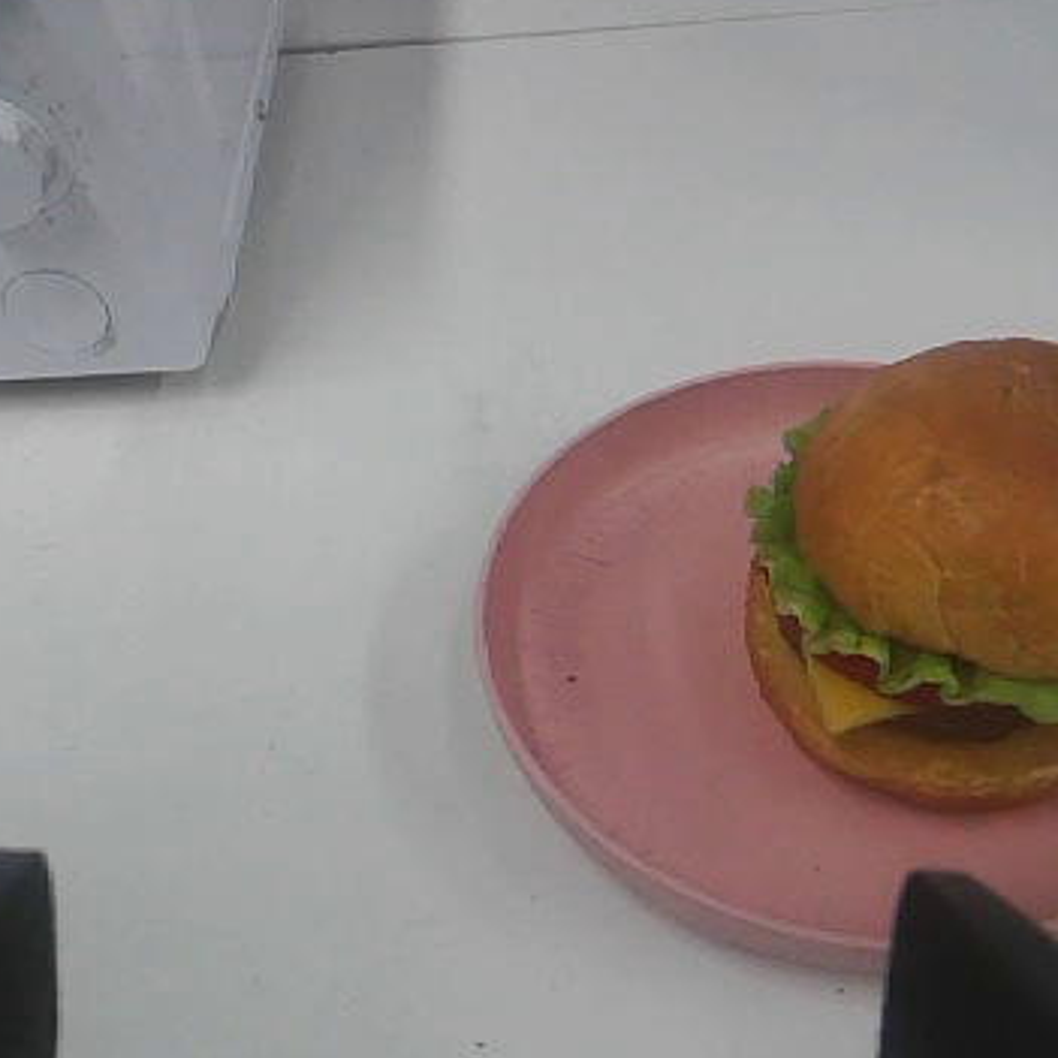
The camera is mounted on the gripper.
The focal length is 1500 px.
The round button seen at x=55, y=311 width?
Answer: 34 mm
Could you estimate how far the burger is from the camera?
Answer: 341 mm
Depth-wise, the pink plate or the round button seen at x=55, y=311: which comes first?
Answer: the pink plate
